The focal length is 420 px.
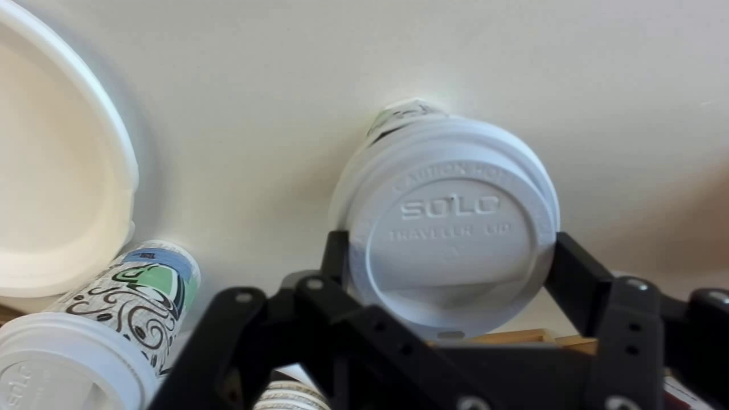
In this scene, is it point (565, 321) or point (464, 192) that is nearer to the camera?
point (464, 192)

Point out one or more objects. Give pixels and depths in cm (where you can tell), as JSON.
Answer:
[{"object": "cup", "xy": [406, 111]}, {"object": "round lid", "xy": [450, 228], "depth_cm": 15.4}]

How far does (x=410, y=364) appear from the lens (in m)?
0.081

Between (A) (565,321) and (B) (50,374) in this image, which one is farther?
(A) (565,321)

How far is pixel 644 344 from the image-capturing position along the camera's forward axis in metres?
0.088

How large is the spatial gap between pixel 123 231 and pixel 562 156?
31.3cm

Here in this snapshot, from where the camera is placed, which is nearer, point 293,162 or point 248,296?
point 248,296

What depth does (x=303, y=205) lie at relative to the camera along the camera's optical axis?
312mm

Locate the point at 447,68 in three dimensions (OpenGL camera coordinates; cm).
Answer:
(5.1, 8.9, -26.8)

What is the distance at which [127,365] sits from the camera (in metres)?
0.224

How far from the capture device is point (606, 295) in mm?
121

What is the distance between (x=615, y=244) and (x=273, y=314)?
11.96 inches

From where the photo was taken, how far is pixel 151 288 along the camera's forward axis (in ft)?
0.885

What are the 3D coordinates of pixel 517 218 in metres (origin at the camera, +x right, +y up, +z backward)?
(0.054, -0.005, -0.151)

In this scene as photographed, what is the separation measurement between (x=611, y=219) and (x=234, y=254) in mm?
291

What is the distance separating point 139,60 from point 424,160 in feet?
0.733

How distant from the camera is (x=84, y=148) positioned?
0.294 m

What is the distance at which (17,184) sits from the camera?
307mm
